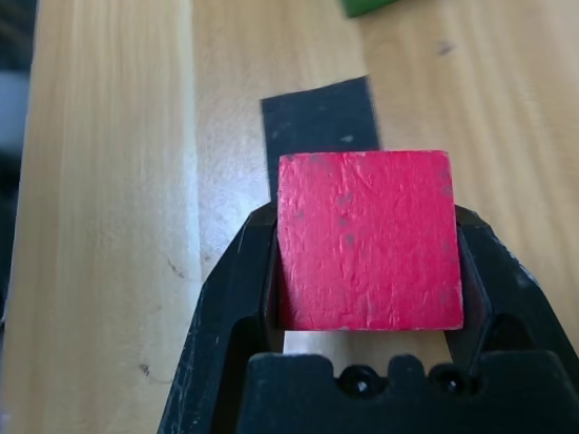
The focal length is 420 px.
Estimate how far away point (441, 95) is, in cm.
16.9
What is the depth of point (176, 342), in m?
0.157
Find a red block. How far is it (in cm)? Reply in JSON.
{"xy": [366, 240], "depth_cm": 10.0}
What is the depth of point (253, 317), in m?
0.081
